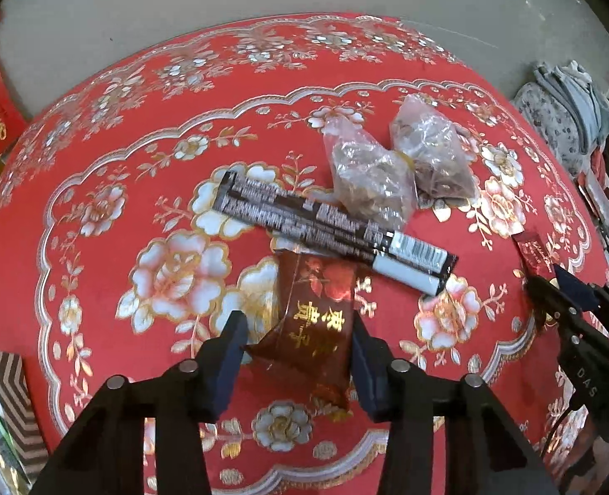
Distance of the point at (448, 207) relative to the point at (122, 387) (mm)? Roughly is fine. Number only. 206
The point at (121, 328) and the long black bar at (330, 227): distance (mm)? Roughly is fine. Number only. 134
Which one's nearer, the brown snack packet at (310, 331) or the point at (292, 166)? brown snack packet at (310, 331)
